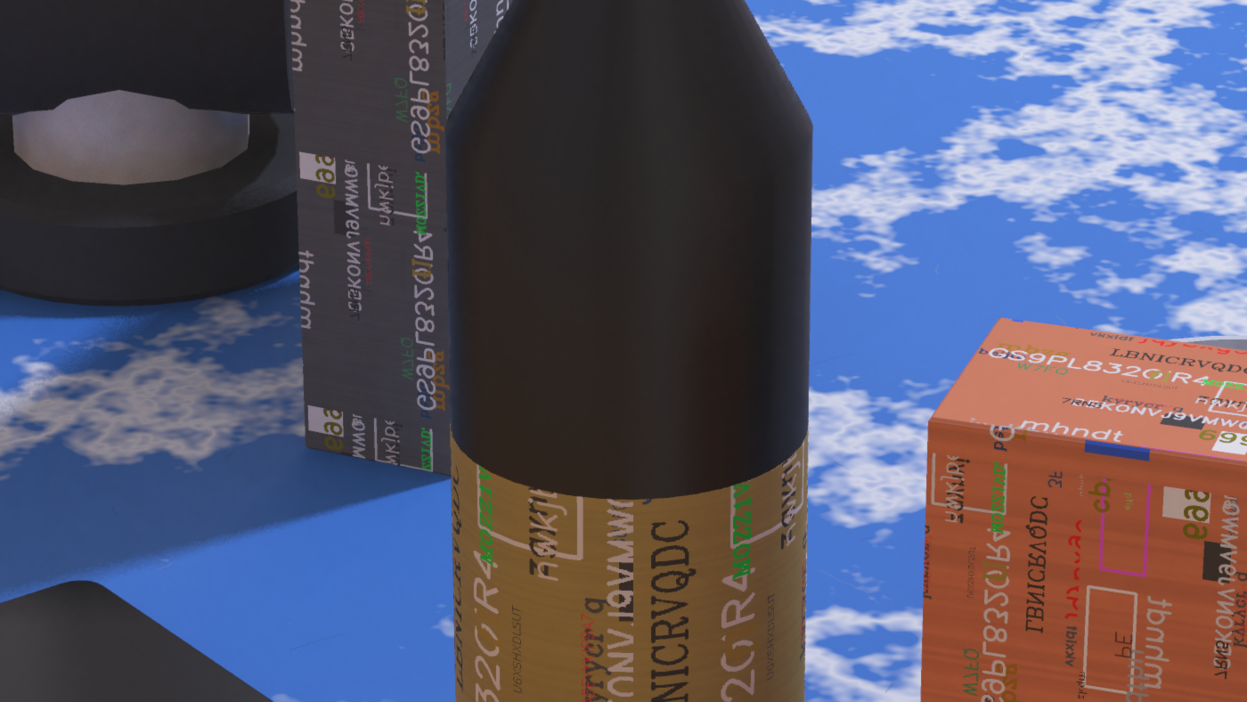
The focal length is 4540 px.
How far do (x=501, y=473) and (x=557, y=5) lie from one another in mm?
115

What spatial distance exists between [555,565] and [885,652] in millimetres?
270

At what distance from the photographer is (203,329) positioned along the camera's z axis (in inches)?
61.20

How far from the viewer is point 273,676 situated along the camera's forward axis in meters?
1.32

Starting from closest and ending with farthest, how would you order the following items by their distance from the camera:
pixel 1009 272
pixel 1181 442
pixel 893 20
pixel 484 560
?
pixel 1181 442 → pixel 484 560 → pixel 1009 272 → pixel 893 20

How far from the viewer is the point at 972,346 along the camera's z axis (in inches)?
60.62

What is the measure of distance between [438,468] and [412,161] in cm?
10.4

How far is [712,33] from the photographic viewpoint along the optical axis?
105.3 centimetres

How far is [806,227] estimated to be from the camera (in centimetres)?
108.1

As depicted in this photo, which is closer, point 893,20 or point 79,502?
point 79,502

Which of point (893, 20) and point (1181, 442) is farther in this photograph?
point (893, 20)

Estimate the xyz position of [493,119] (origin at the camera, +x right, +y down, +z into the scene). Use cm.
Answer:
(-3.0, -5.4, 105.9)

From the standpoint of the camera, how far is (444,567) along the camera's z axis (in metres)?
1.39

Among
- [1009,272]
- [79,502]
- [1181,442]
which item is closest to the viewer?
[1181,442]

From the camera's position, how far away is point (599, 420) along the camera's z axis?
106.7cm

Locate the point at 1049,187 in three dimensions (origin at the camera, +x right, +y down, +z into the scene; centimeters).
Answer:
(15.7, -6.0, 167.2)

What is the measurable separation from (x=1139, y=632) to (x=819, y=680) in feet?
1.12

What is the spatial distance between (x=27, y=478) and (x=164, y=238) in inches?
5.64

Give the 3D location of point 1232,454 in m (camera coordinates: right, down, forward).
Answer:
(0.130, 0.022, 0.965)

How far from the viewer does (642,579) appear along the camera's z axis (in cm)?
108.3

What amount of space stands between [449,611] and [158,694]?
10.5cm

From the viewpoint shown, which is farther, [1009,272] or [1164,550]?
[1009,272]

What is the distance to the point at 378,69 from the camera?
1.40 metres
